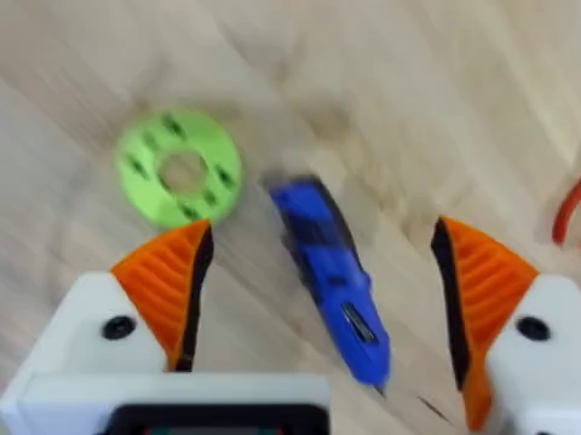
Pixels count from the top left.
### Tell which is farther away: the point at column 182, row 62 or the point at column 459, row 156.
point at column 459, row 156

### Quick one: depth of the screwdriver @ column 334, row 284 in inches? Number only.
14.8

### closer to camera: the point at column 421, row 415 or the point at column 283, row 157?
point at column 283, row 157

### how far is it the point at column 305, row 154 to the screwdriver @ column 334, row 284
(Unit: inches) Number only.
4.5

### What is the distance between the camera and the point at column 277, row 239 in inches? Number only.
15.6

